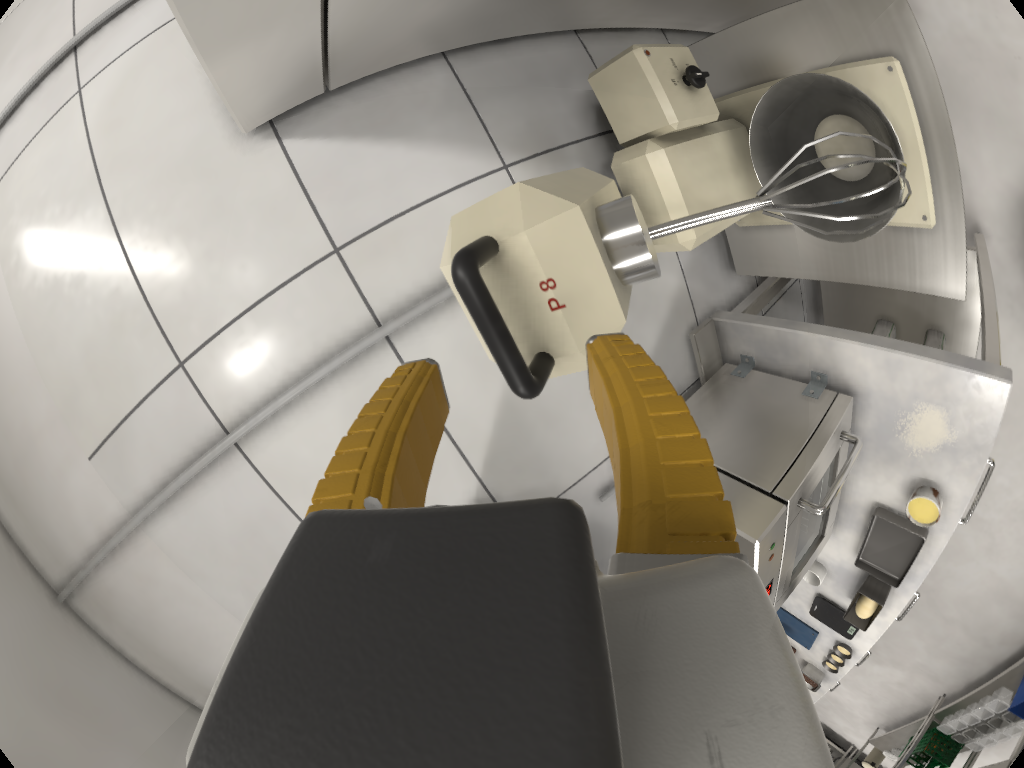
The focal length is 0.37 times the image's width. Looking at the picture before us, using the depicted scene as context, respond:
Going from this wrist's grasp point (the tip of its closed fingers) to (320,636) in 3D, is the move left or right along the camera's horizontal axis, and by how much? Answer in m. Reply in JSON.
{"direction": "left", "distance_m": 0.016}

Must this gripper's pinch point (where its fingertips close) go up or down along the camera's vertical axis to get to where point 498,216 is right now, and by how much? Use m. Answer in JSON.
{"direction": "up", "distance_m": 0.122}

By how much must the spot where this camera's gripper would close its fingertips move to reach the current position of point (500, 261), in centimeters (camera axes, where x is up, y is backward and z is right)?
(8.6, -9.6, -1.0)

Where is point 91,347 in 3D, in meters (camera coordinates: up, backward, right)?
(0.058, -0.329, -0.667)

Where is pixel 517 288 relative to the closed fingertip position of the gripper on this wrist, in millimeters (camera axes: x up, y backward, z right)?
(68, -104, 3)

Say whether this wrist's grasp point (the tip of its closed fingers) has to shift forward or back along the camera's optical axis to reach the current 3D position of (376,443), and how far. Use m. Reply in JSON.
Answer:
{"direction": "back", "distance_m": 0.061}

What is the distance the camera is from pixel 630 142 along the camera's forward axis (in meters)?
0.482

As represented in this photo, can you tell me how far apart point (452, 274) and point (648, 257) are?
0.535ft

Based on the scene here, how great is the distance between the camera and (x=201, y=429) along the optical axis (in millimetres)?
446

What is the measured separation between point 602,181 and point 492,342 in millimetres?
316

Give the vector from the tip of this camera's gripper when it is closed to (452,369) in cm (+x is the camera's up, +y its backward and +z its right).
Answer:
(2.1, -42.7, -9.6)

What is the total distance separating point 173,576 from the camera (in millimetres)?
448

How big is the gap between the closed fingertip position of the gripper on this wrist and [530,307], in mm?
123

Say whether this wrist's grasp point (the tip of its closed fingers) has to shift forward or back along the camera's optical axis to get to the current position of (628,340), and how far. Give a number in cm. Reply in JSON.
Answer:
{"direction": "back", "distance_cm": 1.9}

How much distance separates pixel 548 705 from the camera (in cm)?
1.7

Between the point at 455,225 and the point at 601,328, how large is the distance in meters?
0.144

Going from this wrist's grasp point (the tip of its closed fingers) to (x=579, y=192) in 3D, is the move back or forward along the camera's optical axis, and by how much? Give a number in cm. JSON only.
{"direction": "forward", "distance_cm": 13.1}

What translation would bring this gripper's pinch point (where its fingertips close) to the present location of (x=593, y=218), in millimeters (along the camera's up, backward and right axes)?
(133, -116, 65)

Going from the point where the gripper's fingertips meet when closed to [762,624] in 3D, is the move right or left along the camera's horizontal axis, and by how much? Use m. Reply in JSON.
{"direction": "right", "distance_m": 0.030}

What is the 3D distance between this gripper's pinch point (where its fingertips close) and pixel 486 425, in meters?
0.481
